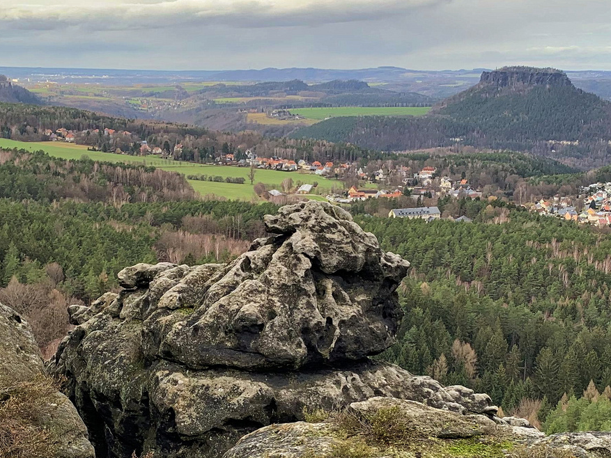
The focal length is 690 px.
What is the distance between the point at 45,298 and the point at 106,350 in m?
50.8

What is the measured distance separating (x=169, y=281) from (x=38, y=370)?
918 cm

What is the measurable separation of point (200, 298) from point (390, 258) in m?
8.38

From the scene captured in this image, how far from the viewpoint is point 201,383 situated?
76.9 feet

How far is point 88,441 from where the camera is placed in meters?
18.7

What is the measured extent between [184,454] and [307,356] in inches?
219

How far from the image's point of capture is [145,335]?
1057 inches

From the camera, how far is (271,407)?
77.2 feet

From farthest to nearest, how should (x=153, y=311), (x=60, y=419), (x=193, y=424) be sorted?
(x=153, y=311) → (x=193, y=424) → (x=60, y=419)

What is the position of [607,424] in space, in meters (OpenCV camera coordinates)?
(24.96, 16.18, 58.40)

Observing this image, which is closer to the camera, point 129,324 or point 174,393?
point 174,393

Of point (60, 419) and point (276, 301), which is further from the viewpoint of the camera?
point (276, 301)

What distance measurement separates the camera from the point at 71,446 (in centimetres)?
1831

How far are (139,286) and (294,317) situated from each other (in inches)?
389

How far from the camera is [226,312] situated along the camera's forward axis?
24699 mm

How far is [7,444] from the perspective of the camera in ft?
54.5

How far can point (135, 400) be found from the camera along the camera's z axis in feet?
82.6

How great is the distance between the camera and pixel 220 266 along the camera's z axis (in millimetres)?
30546

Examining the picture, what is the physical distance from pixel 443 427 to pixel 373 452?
2.53m

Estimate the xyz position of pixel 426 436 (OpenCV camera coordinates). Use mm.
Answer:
(3043, 5271, 17777)

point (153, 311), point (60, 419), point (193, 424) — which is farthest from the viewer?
point (153, 311)

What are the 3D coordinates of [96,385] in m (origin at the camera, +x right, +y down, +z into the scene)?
(-8.15, 6.10, 26.87)

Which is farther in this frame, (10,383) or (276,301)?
(276,301)
